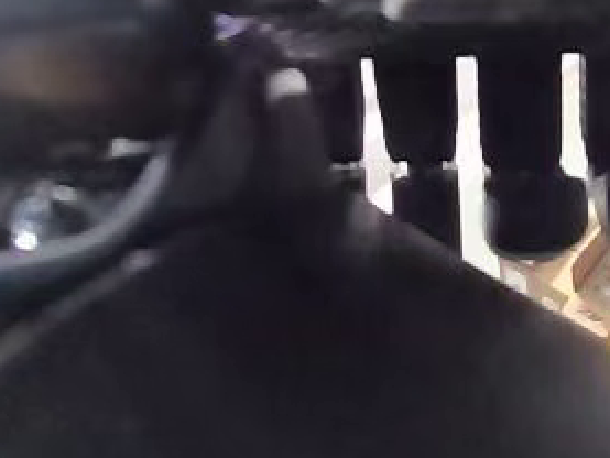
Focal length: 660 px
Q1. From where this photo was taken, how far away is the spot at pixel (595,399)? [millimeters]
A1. 70 mm

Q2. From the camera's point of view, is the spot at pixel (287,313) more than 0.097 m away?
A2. No

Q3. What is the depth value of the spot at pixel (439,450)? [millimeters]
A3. 63 mm

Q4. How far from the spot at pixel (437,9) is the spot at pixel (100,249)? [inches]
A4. 1.5 in

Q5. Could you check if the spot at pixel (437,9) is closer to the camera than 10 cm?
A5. Yes

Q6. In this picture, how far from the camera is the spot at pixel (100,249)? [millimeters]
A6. 60 mm

